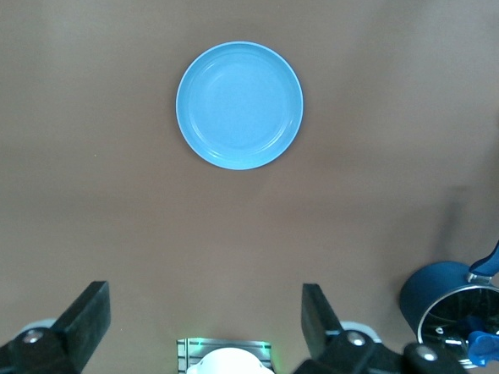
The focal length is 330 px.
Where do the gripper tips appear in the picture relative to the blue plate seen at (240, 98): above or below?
Below.
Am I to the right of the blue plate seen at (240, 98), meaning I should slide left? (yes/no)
No.
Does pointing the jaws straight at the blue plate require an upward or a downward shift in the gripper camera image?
Up.
